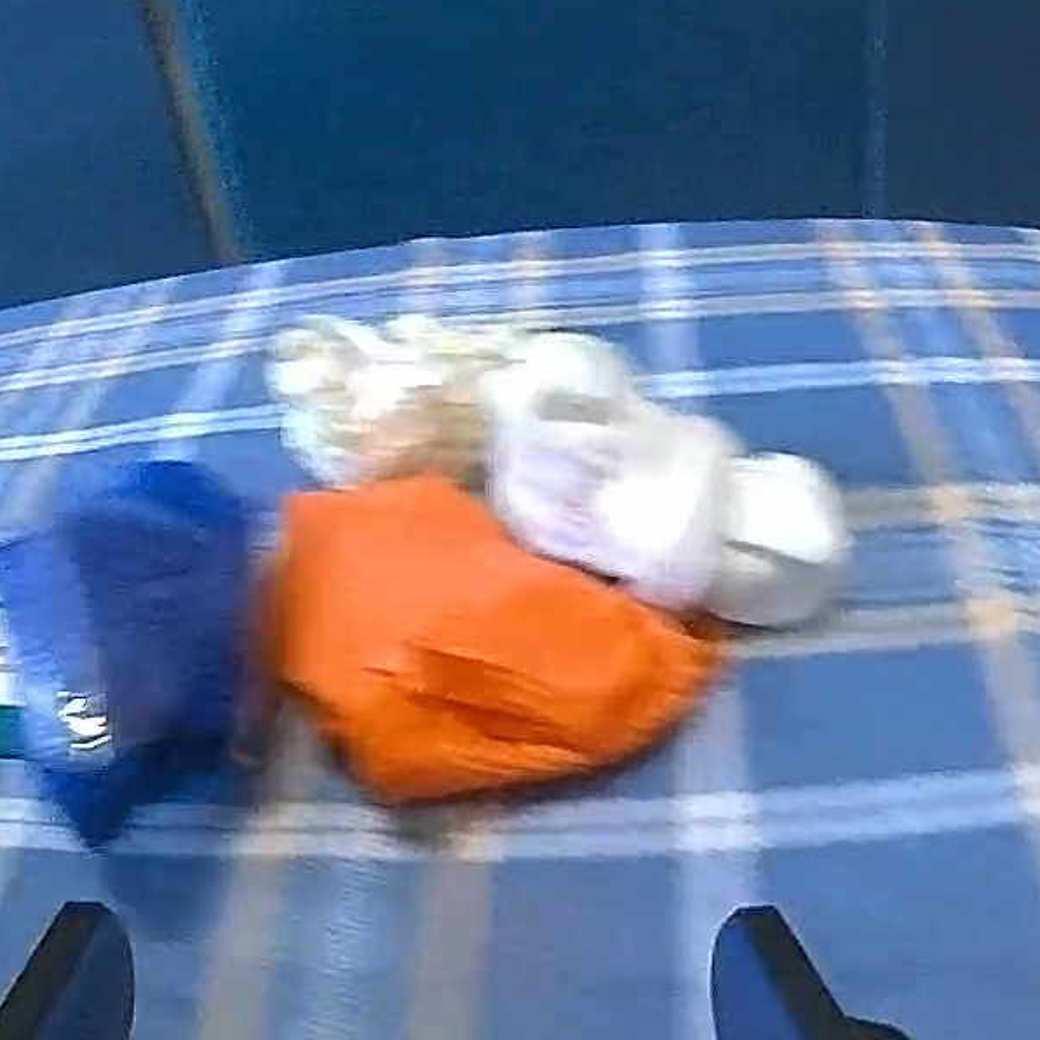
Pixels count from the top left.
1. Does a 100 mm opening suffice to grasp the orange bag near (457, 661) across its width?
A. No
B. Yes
B
